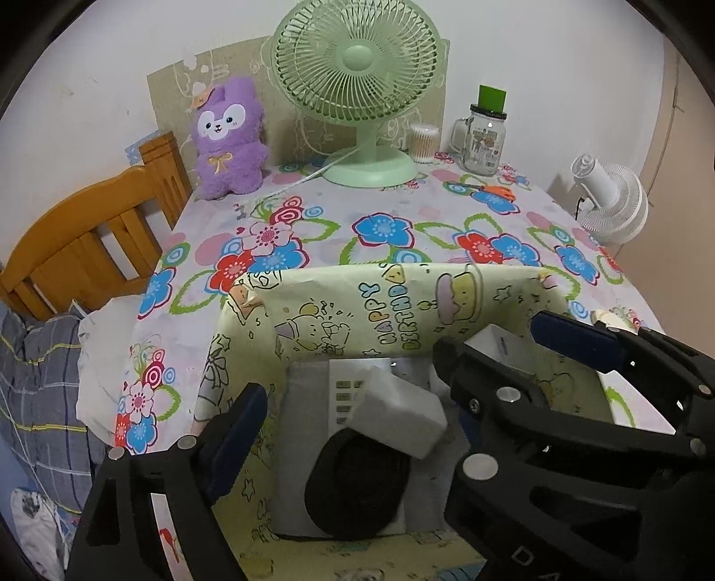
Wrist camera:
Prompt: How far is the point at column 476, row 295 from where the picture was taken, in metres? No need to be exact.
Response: That's 0.16 m.

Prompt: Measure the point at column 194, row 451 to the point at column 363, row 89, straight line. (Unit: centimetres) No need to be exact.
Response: Roughly 37 cm in a straight line.

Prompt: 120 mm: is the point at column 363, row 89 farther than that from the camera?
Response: Yes

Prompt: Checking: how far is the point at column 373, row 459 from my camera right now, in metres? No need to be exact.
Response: The camera is 0.13 m from the point at column 373, row 459.

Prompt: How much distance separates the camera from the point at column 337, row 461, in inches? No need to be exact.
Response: The depth is 5 in.

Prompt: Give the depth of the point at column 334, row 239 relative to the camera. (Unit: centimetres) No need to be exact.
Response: 32 cm or so.

